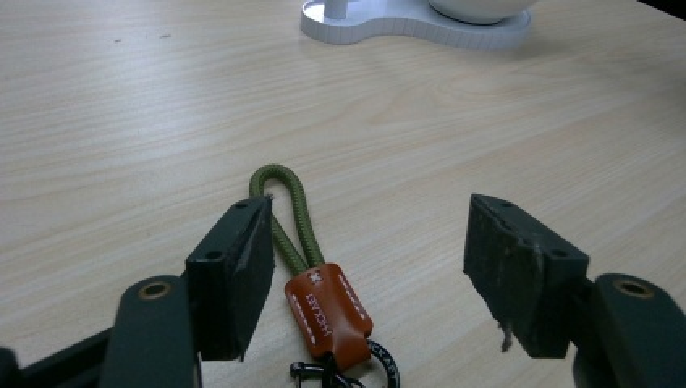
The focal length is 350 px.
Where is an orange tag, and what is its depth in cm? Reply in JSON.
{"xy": [334, 322], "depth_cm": 12.4}
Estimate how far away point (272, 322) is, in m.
0.135
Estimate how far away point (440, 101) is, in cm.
25.6
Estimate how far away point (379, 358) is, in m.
0.123
